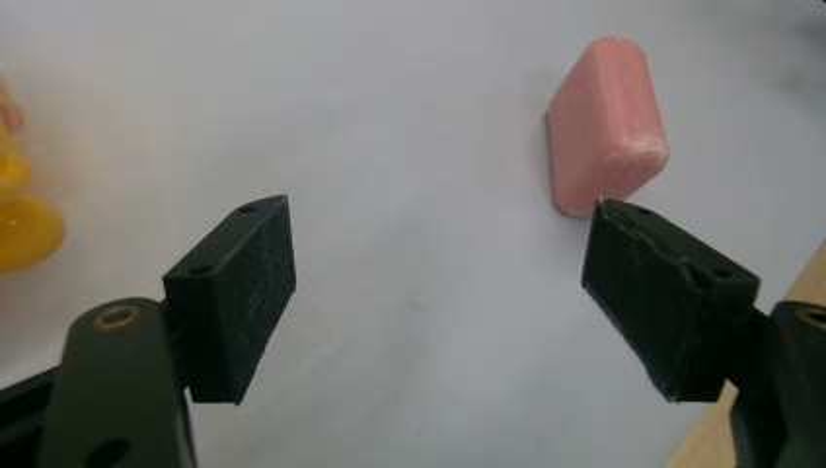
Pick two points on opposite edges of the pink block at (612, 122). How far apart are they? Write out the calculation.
Physical span: about 5.7 cm
Opposite edges: (548, 139), (659, 110)
Apparent span = sqrt((659 - 548)^2 + (139 - 110)^2) = 115 px
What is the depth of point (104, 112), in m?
0.190
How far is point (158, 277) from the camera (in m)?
0.163
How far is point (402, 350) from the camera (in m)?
0.170
